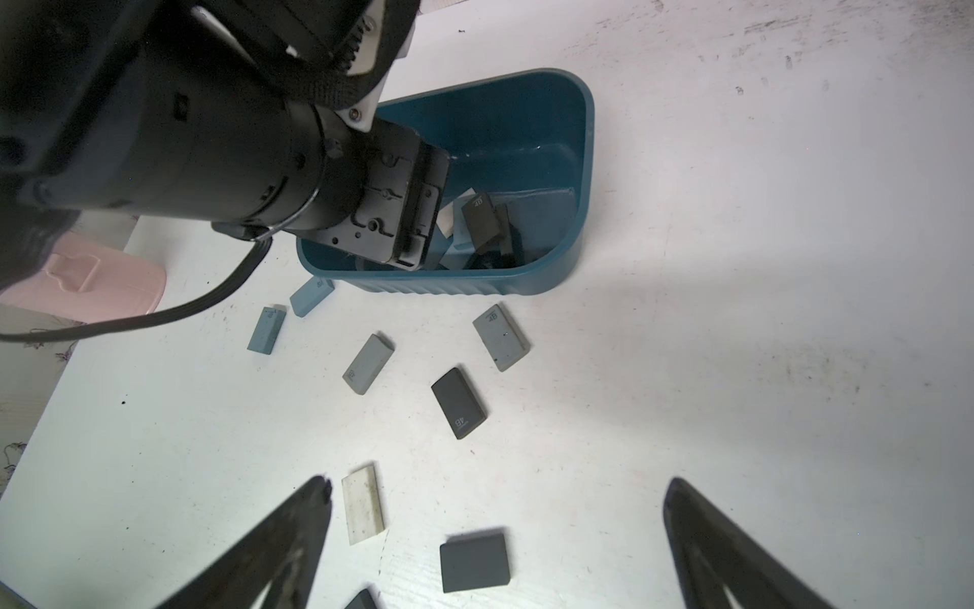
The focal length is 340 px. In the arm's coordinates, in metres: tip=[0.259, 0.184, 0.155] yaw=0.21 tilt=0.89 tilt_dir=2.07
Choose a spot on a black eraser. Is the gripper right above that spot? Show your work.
Black eraser: at (451, 390)
Where the gripper would land: (567, 470)
Offset right in the picture ≈ -0.083 m
Offset up in the picture ≈ 0.050 m
Picture right, in the arm's axes = (cos(yaw), sin(yaw)) = (cos(0.21), sin(0.21)) = (0.978, 0.208)
Picture up, in the arm's axes = (-sin(yaw), cos(yaw)) = (-0.208, 0.978)
Move = offset right × picture right + offset up × picture up = -0.083 × (0.978, 0.208) + 0.050 × (-0.208, 0.978) = (-0.092, 0.032) m
New position = tip + move = (0.259, 0.184) + (-0.092, 0.032) = (0.167, 0.216) m
Distance to move = √((-0.092)² + 0.032²) = 0.097 m
Lined up (within 0.02 m)? 0.097 ≥ 0.02, so no
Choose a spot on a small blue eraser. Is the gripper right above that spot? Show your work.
Small blue eraser: at (272, 315)
Where the gripper would land: (567, 470)
Offset right in the picture ≈ -0.295 m
Offset up in the picture ≈ 0.129 m
Picture right, in the arm's axes = (cos(yaw), sin(yaw)) = (cos(0.21), sin(0.21)) = (0.978, 0.208)
Picture up, in the arm's axes = (-sin(yaw), cos(yaw)) = (-0.208, 0.978)
Move = offset right × picture right + offset up × picture up = -0.295 × (0.978, 0.208) + 0.129 × (-0.208, 0.978) = (-0.315, 0.065) m
New position = tip + move = (0.259, 0.184) + (-0.315, 0.065) = (-0.056, 0.249) m
Distance to move = √((-0.315)² + 0.065²) = 0.322 m
Lined up (within 0.02 m)? 0.322 ≥ 0.02, so no
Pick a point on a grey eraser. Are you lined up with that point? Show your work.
Grey eraser: at (373, 356)
Where the gripper would land: (567, 470)
Offset right in the picture ≈ -0.161 m
Offset up in the picture ≈ 0.080 m
Picture right, in the arm's axes = (cos(yaw), sin(yaw)) = (cos(0.21), sin(0.21)) = (0.978, 0.208)
Picture up, in the arm's axes = (-sin(yaw), cos(yaw)) = (-0.208, 0.978)
Move = offset right × picture right + offset up × picture up = -0.161 × (0.978, 0.208) + 0.080 × (-0.208, 0.978) = (-0.174, 0.045) m
New position = tip + move = (0.259, 0.184) + (-0.174, 0.045) = (0.085, 0.229) m
Distance to move = √((-0.174)² + 0.045²) = 0.180 m
Lined up (within 0.02 m)? 0.180 ≥ 0.02, so no
